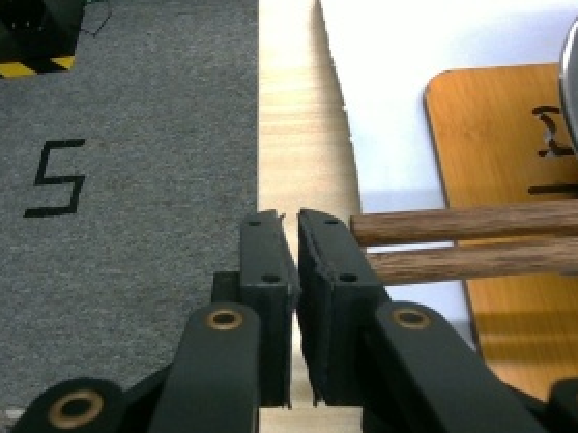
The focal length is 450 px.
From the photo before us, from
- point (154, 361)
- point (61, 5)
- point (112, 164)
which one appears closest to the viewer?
point (154, 361)

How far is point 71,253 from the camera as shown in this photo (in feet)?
2.885

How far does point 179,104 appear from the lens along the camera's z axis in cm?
105.0

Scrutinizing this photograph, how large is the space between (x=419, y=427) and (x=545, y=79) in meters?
0.178

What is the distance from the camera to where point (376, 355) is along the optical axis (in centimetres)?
7.2

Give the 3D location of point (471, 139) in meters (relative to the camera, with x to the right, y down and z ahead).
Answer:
(0.069, -0.029, 0.177)

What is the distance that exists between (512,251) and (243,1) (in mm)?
1281

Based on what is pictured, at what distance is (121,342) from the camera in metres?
0.801

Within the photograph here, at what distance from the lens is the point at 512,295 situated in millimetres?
150

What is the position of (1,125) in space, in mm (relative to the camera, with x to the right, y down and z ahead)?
(-705, -224, 1038)

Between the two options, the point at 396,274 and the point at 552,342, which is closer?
the point at 396,274

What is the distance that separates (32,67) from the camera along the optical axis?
1115mm

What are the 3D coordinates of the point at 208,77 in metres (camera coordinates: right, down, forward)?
(-0.200, -0.341, 1.087)

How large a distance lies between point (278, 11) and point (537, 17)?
126 millimetres

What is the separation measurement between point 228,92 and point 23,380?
29.25 inches

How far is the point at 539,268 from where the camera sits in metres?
0.101

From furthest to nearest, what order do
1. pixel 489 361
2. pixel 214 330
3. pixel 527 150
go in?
pixel 527 150
pixel 489 361
pixel 214 330

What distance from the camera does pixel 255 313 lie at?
0.236ft

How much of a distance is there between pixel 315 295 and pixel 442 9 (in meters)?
0.183

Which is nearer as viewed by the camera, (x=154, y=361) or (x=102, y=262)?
(x=154, y=361)

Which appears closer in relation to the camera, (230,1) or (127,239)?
(127,239)

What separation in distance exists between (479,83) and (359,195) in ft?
0.225

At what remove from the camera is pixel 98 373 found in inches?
30.56
